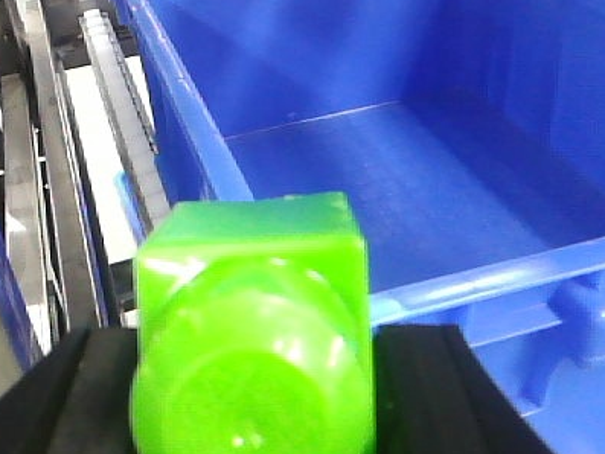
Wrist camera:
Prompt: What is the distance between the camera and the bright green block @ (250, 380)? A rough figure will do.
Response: It's roughly 0.09 m from the lens.

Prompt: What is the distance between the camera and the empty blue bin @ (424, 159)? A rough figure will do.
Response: It's roughly 0.62 m from the lens.

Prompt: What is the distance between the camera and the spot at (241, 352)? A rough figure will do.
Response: It's roughly 0.09 m from the lens.

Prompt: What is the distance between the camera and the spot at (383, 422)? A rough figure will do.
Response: It's roughly 0.10 m from the lens.

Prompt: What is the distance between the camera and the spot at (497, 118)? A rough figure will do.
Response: It's roughly 0.66 m from the lens.

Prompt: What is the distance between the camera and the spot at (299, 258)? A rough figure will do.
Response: It's roughly 0.10 m from the lens.

